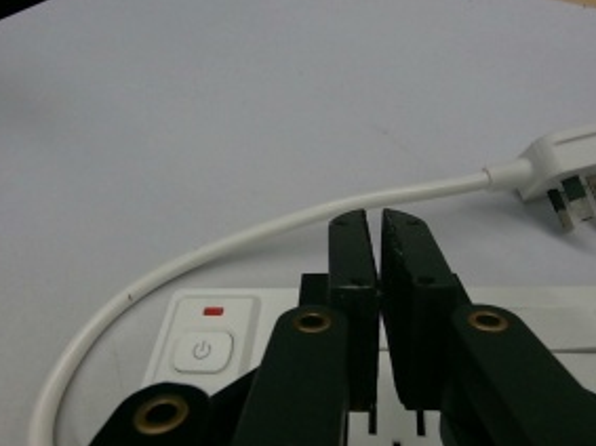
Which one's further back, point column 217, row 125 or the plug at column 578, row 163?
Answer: point column 217, row 125
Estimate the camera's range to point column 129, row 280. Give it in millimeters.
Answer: 199 mm
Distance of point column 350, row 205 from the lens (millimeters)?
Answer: 177 mm
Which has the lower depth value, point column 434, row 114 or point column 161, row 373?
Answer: point column 161, row 373
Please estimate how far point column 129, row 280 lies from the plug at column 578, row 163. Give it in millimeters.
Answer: 182 mm
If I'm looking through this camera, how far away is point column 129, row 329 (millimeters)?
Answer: 182 mm
